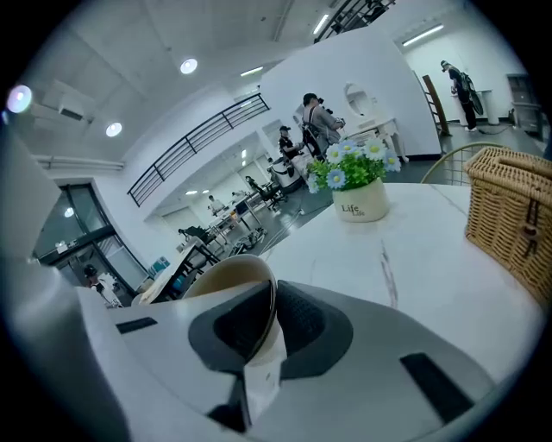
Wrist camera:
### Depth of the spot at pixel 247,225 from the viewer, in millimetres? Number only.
3218

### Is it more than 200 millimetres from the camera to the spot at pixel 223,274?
no

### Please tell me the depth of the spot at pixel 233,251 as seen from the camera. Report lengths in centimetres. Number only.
229.2

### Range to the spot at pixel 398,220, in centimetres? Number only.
19.5

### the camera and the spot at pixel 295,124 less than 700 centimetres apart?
yes

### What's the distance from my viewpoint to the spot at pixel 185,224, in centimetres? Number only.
432.7

